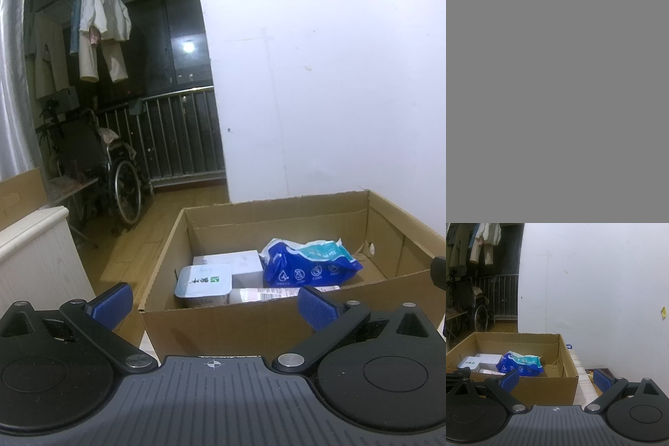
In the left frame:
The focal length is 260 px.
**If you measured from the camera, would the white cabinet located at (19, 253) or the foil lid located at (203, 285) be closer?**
foil lid

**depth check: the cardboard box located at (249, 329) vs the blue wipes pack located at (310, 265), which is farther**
blue wipes pack

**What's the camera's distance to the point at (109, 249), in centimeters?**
155.8

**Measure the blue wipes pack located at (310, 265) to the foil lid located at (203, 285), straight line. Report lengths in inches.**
5.5

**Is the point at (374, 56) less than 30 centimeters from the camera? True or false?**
False

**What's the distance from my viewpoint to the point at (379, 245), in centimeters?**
32.8

